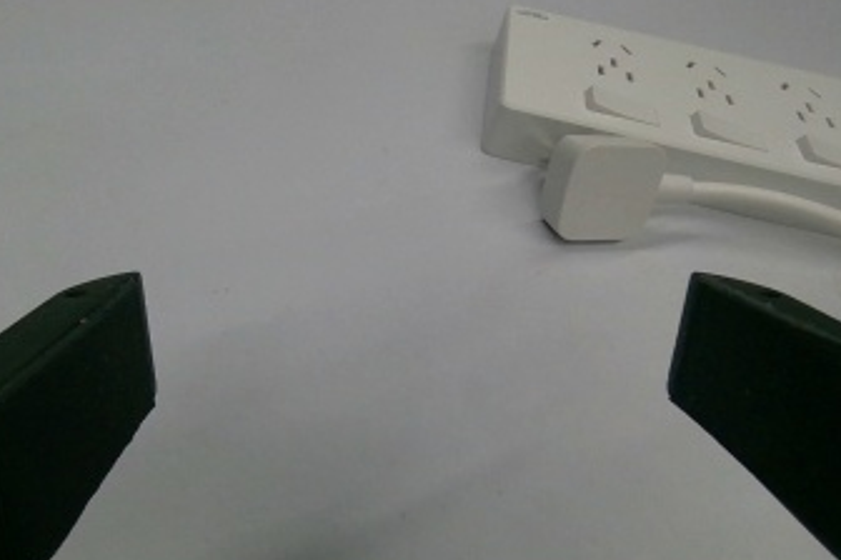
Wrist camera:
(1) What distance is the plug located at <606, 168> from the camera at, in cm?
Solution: 18.4 cm.
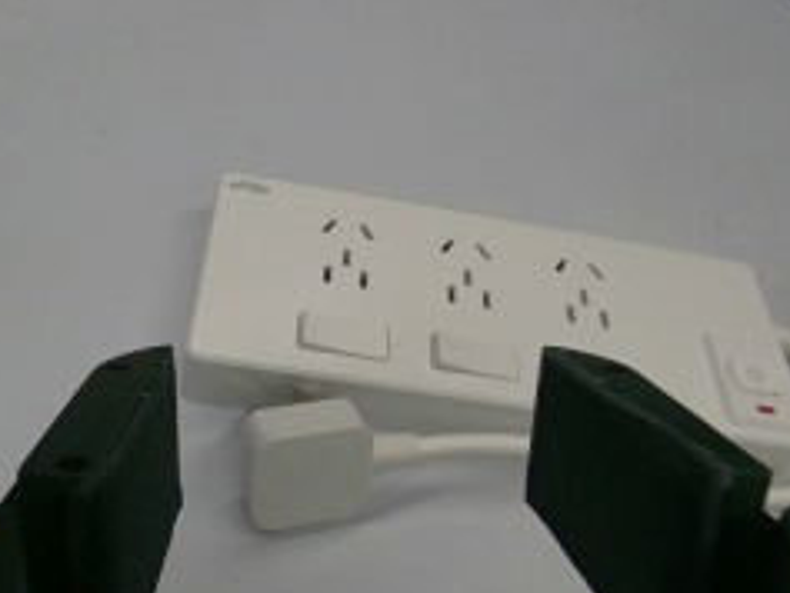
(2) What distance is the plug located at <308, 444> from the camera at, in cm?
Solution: 19.9 cm.
